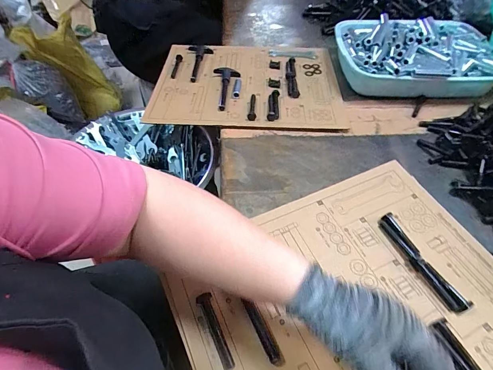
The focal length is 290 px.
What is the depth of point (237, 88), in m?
0.591
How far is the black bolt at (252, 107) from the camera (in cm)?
55.1
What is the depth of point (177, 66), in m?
0.638
